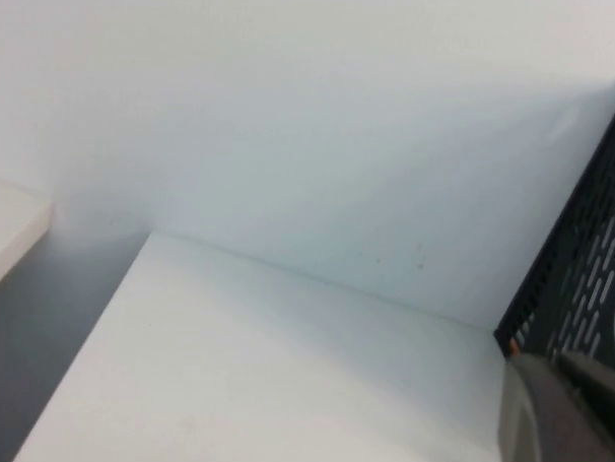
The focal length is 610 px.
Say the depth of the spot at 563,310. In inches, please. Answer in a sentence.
From the lens, the spot at 563,310 is about 21.3 in away.
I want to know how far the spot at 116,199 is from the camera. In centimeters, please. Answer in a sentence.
The spot at 116,199 has a depth from the camera of 58.8 cm.
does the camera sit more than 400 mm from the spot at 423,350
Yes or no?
yes
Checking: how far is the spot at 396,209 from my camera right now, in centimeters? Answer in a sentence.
From the viewpoint of this photo, the spot at 396,209 is 59.0 cm away.
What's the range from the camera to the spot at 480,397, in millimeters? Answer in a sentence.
Relative to the camera, the spot at 480,397 sits at a depth of 536 mm.
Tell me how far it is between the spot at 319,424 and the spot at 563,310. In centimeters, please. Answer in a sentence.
The vector from the spot at 319,424 to the spot at 563,310 has a length of 25.1 cm.
